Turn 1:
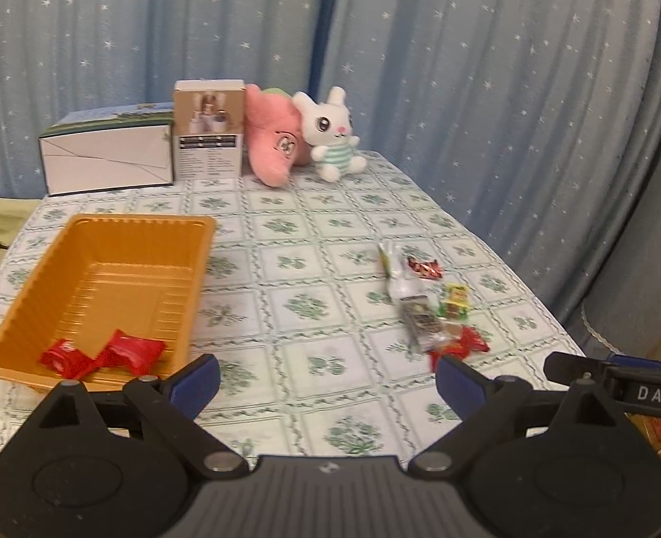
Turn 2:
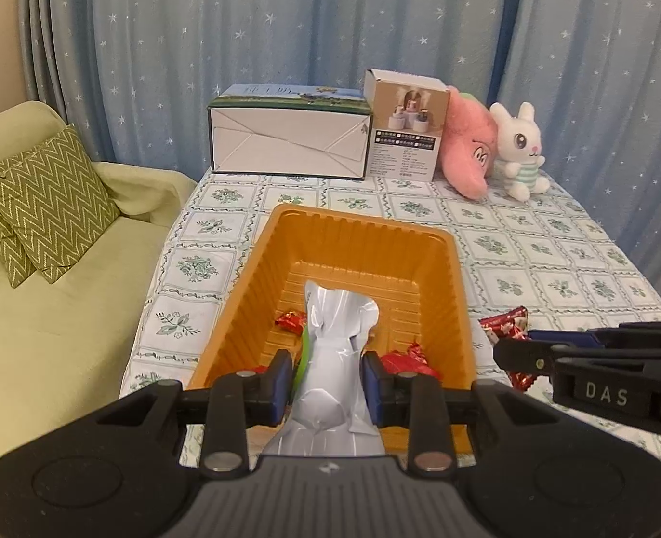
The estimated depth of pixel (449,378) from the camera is 283 mm.
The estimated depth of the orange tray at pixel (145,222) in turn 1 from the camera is 419 mm.
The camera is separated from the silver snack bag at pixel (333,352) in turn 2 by 145 mm.
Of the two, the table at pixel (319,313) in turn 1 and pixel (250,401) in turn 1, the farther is the table at pixel (319,313) in turn 1.
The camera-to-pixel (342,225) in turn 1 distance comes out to 589 mm.
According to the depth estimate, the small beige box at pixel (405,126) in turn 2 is 579 mm from the camera.
